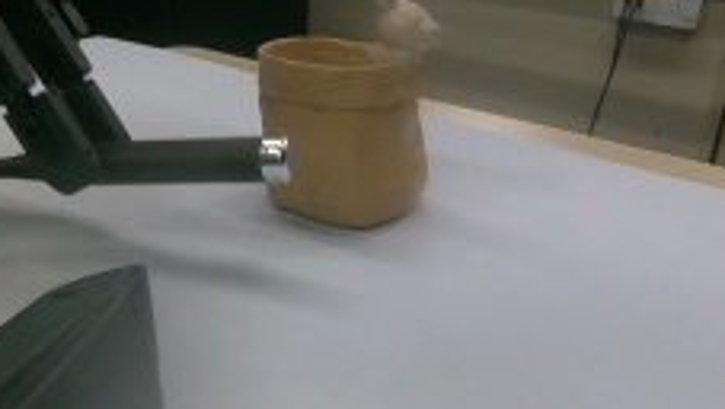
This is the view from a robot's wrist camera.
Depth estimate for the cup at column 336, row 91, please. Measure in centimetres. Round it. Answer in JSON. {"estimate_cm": 31}
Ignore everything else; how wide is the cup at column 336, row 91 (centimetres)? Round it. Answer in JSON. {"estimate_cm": 7}
